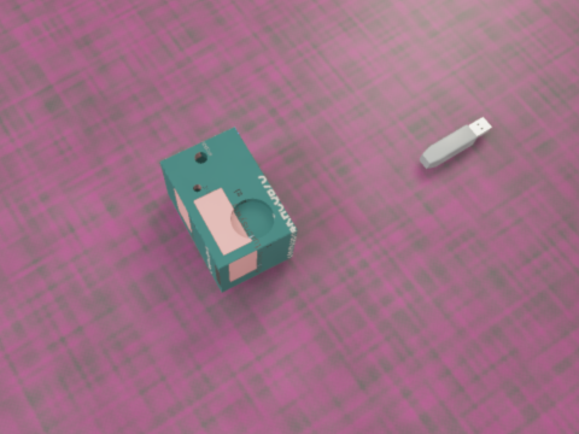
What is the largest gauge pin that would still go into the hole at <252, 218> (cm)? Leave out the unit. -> 2
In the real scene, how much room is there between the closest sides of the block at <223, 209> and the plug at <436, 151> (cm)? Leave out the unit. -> 10
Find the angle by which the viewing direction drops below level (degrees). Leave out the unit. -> 66
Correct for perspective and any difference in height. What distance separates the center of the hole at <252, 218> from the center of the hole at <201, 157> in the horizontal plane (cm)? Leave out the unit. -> 4
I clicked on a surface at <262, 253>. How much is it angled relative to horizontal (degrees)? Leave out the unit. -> 89
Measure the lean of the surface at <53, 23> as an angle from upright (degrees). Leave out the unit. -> 90
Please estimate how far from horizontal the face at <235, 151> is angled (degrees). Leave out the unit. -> 0
